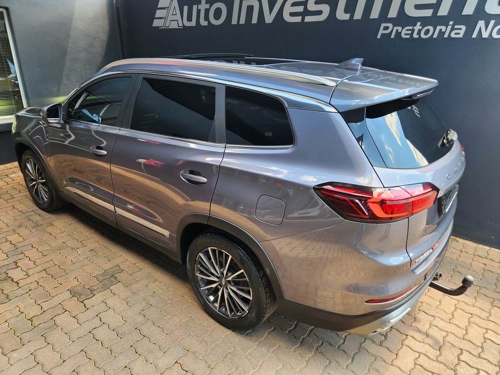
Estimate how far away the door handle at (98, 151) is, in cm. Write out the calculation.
Edges: (90, 147), (106, 155)
Physical span ~ 13.9 cm
Apparent span = sqrt((106 - 90)**2 + (155 - 147)**2) = 18 px
Focal length ~ 330 px
Depth = focal length * physical span / apparent span = 330 * 13.9 / 18 = 254.8 cm
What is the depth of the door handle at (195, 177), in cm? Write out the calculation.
Edges: (180, 172), (207, 182)
Physical span ~ 17.3 cm
Apparent span = sqrt((207 - 180)**2 + (182 - 172)**2) = 29 px
Depth = focal length * physical span / apparent span = 330 * 17.3 / 29 = 196.9 cm
